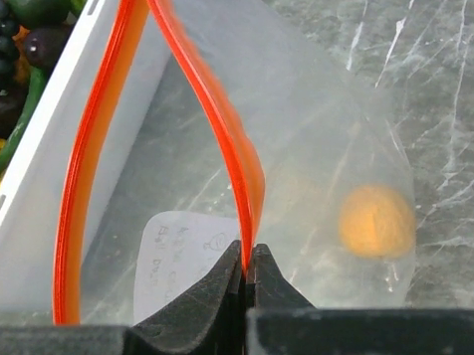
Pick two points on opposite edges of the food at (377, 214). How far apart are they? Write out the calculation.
Real size ≈ 6.5 cm
Endpoints: (377, 185), (377, 257)
Size in pixels = 257 - 185 = 72 px
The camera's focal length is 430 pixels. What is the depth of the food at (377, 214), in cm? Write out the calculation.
Distance from the camera = focal length × real size / size in pixels = 430 × 6.5 / 72 = 38.8 cm
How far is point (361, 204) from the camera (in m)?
0.384
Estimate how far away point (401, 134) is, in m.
0.400
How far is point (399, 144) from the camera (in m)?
0.398
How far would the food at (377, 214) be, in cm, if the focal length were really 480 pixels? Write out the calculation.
Distance from the camera = focal length × real size / size in pixels = 480 × 6.5 / 72 = 43.3 cm
